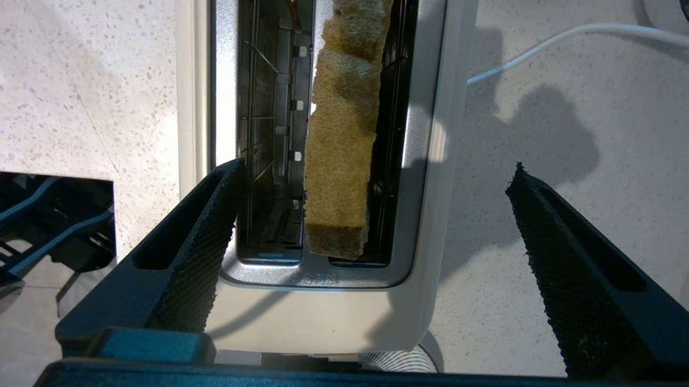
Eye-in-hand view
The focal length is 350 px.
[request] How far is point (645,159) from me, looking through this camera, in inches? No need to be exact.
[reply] Depth: 14 in.
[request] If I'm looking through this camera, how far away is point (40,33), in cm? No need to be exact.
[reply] 28 cm, roughly.
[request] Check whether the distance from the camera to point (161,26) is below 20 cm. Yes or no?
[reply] no
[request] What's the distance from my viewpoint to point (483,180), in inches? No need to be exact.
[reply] Close to 13 in.
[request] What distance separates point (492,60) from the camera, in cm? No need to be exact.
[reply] Roughly 32 cm.
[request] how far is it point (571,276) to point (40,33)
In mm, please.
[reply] Estimated: 386 mm.
